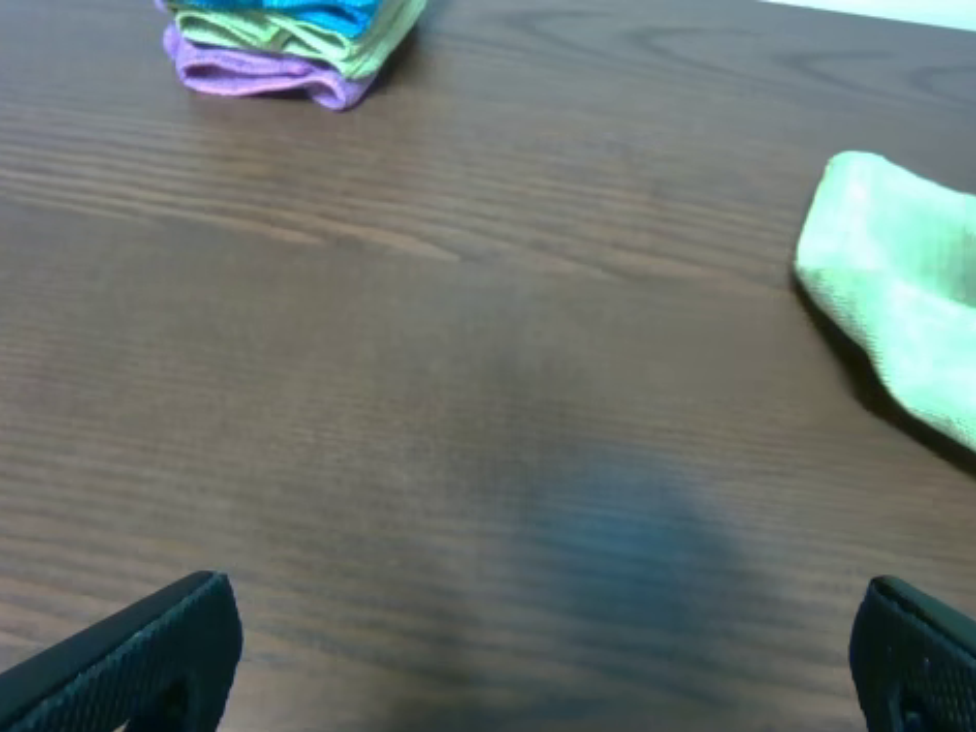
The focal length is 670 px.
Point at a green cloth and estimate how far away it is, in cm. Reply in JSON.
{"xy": [238, 29], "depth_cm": 34.1}
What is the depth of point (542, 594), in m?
0.214
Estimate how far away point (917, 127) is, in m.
0.433
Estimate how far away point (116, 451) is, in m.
0.229
